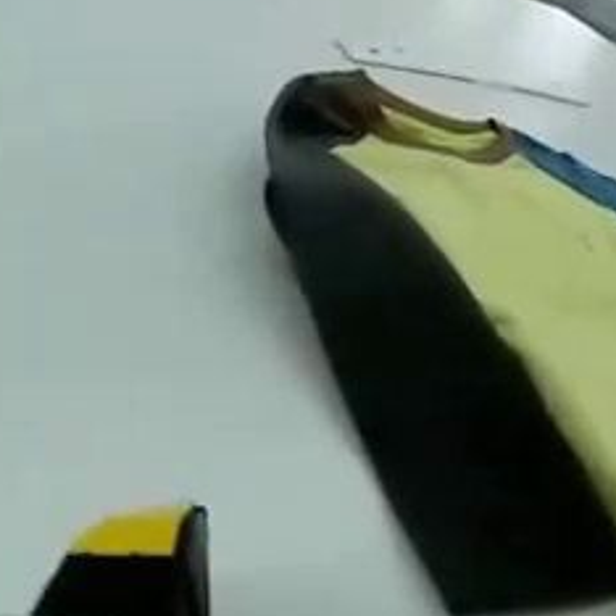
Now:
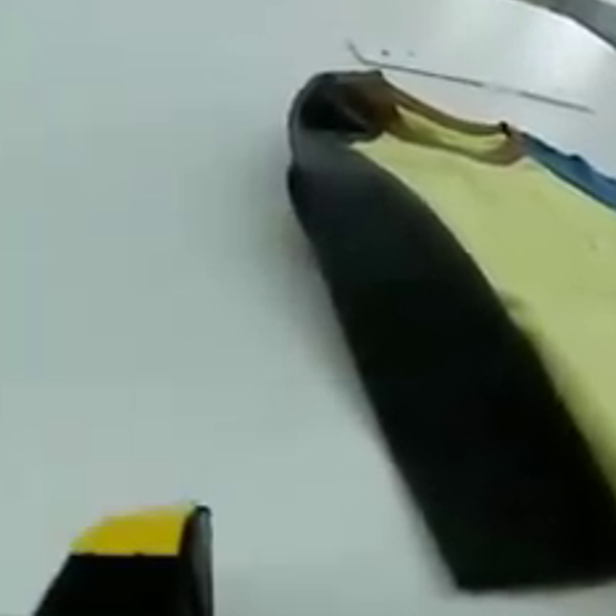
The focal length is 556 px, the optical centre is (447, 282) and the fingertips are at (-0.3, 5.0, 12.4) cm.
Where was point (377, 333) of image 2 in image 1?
[358, 347]
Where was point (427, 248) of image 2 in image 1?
[409, 258]
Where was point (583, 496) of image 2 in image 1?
[575, 514]
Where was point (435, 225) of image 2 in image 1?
[418, 233]
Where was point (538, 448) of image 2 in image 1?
[528, 468]
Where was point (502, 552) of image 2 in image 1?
[493, 576]
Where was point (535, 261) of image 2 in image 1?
[524, 268]
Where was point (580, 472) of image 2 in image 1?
[573, 489]
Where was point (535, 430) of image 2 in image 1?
[525, 449]
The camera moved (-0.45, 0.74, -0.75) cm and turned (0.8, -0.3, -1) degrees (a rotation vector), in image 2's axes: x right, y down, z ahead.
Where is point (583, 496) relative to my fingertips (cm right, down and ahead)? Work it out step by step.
Match in image 1: (575, 514)
Lens distortion: too large to triangulate
Depth by eye ≈ 18.6 cm
Right of the camera ≈ 4.9 cm
Down from the camera ≈ 7.7 cm
Offset = (right, down, depth) - fingertips = (4.9, 7.7, 18.6) - (-0.3, 5.0, 12.4) = (5.2, 2.7, 6.2) cm
Between the fingers? no
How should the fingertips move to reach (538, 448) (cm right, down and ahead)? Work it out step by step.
Match in image 1: (528, 468)
Lens distortion: small
Without the rotation = (528, 468) rotated by (-0.8, 0.3, 1) degrees = (528, 478)
Parallax in y = 478 - 448 = 30 px
Pixels from centre = 478 - 282 = 196 px
Depth = (focal length * move down - pixels from centre * move ahead) / parallax = (556 * 0.74 - 196 * (-0.75)) / 30 = (411.44 - (-147)) / 30 = 558.44 / 30 = 18.6 cm
Right of the camera ≈ 3.2 cm
Down from the camera ≈ 5.8 cm
Offset = (right, down, depth) - fingertips = (3.2, 5.8, 18.6) - (-0.3, 5.0, 12.4) = (3.5, 0.8, 6.2) cm
Between the fingers? no
